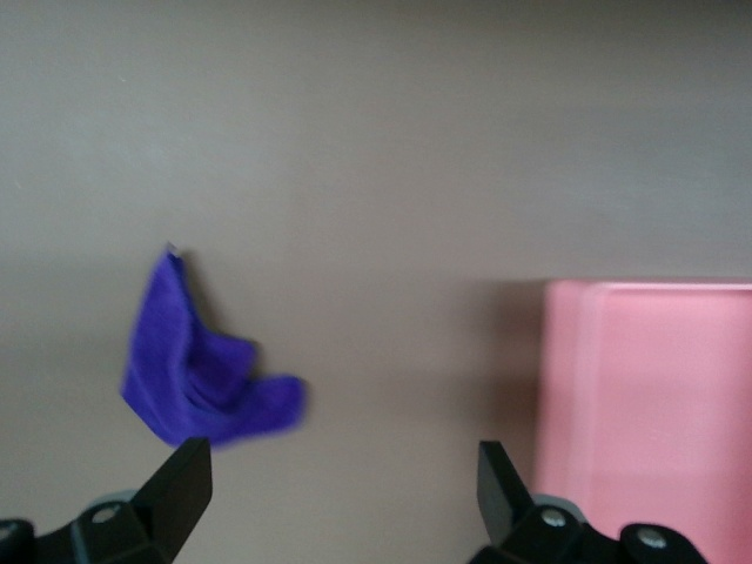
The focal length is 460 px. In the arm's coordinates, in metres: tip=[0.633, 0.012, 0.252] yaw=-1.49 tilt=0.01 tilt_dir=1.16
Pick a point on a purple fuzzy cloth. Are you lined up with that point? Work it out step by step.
Purple fuzzy cloth: at (189, 387)
Spot straight below the gripper: (368, 318)
Offset right in the picture ~ -0.142 m
Offset up in the picture ~ -0.043 m
Picture right, in the arm's axes = (cos(yaw), sin(yaw)) = (cos(-1.49), sin(-1.49)) = (0.081, -0.997)
Picture up, in the arm's axes = (-sin(yaw), cos(yaw)) = (0.997, 0.081)
Move = offset right * picture right + offset up * picture up = -0.142 * (0.081, -0.997) + (-0.043) * (0.997, 0.081) = (-0.054, 0.138) m
Goal = tip + move = (0.633, 0.012) + (-0.054, 0.138) = (0.579, 0.150) m
Length of the move = sqrt((-0.054)**2 + 0.138**2) = 0.148 m
Lined up (within 0.02 m)? 0.148 >= 0.02, so no
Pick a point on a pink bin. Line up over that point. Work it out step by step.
Pink bin: at (646, 435)
Spot straight below the gripper: (368, 318)
Offset right in the picture ~ 0.264 m
Offset up in the picture ~ -0.117 m
Picture right, in the arm's axes = (cos(yaw), sin(yaw)) = (cos(-1.49), sin(-1.49)) = (0.081, -0.997)
Picture up, in the arm's axes = (-sin(yaw), cos(yaw)) = (0.997, 0.081)
Move = offset right * picture right + offset up * picture up = 0.264 * (0.081, -0.997) + (-0.117) * (0.997, 0.081) = (-0.095, -0.273) m
Goal = tip + move = (0.633, 0.012) + (-0.095, -0.273) = (0.538, -0.261) m
Length of the move = sqrt((-0.095)**2 + (-0.273)**2) = 0.289 m
Lined up before moving (within 0.02 m)? 0.289 >= 0.02, so no
